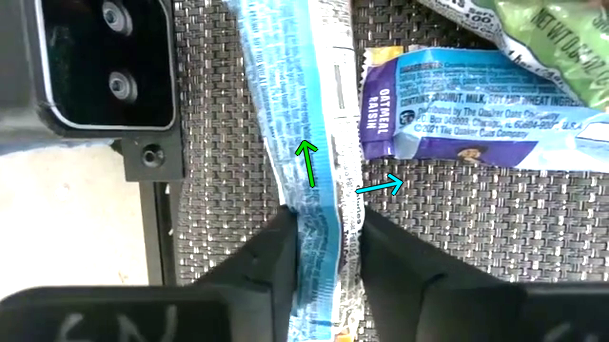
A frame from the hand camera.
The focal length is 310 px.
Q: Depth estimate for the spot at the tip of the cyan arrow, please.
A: 0.10 meters
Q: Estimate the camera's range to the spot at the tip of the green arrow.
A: 0.08 meters
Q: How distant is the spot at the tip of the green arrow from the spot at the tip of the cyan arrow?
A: 0.04 meters
